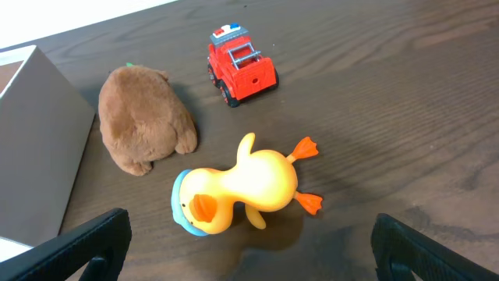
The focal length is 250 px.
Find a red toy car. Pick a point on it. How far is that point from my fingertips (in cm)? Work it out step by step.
Where the fingertips would meet: at (246, 232), depth ~ 9.5 cm
Red toy car: at (242, 71), depth ~ 25.8 cm
Ahead = object depth - fingertip depth = 25.8 - 9.5 = 16.3 cm
Right of the fingertips ~ -0.5 cm
Down from the fingertips ~ -10.4 cm
Distance = sqrt(ahead**2 + right**2 + down**2) = sqrt(16.3**2 + (-0.5)**2 + (-10.4)**2) = 19.3 cm
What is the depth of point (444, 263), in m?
0.06
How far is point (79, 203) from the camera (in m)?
0.26
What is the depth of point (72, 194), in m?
0.27
